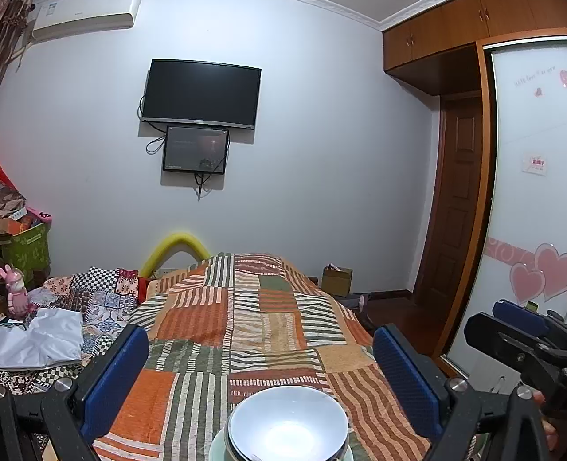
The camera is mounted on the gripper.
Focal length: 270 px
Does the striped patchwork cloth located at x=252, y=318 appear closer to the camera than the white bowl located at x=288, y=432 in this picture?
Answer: No.
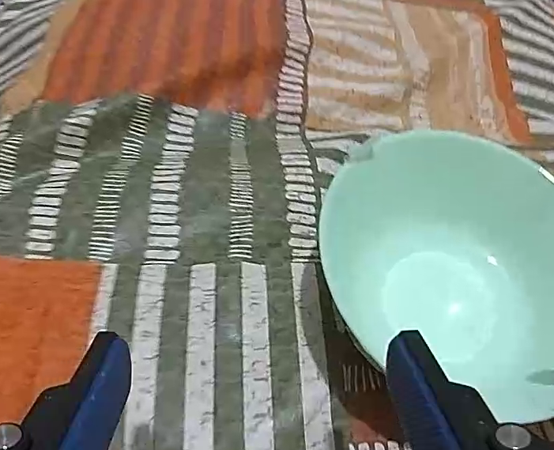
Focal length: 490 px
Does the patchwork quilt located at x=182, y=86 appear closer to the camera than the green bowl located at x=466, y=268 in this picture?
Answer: No.
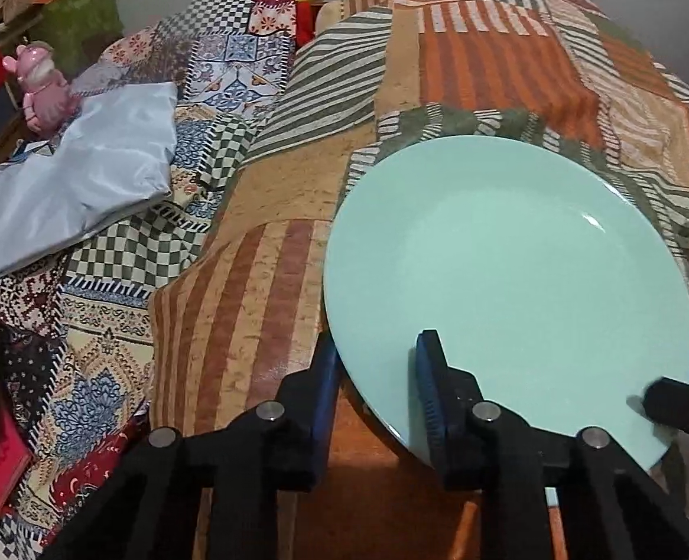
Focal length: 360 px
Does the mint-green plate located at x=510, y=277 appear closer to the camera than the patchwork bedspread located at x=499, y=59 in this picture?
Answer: Yes.
